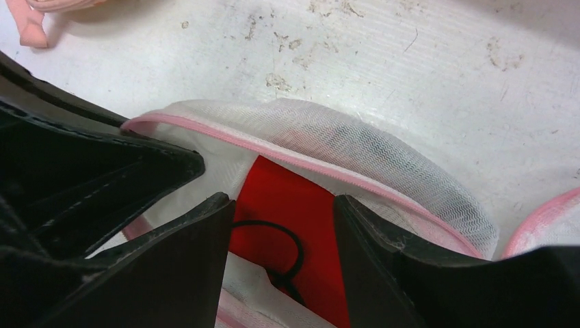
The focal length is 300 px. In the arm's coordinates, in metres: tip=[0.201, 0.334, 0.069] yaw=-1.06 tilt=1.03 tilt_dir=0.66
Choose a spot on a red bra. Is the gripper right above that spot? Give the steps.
Red bra: pixel (318, 232)
Going straight down, the gripper lands at: (292, 200)
Gap right in the picture ~ 0.013 m
Gap up in the picture ~ -0.019 m
Picture right, in the arm's axes = (cos(yaw), sin(yaw)) = (cos(-1.06), sin(-1.06)) = (0.489, -0.872)
Picture up, in the arm's axes = (-sin(yaw), cos(yaw)) = (0.872, 0.489)
Move = gap right * picture right + gap up * picture up = 0.013 * (0.489, -0.872) + (-0.019) * (0.872, 0.489) = (-0.010, -0.021) m
New position = tip + move = (0.201, 0.334) + (-0.010, -0.021) = (0.191, 0.313) m
Length of the move = sqrt((-0.010)**2 + (-0.021)**2) = 0.023 m
Lined up (within 0.02 m)? 0.023 >= 0.02, so no
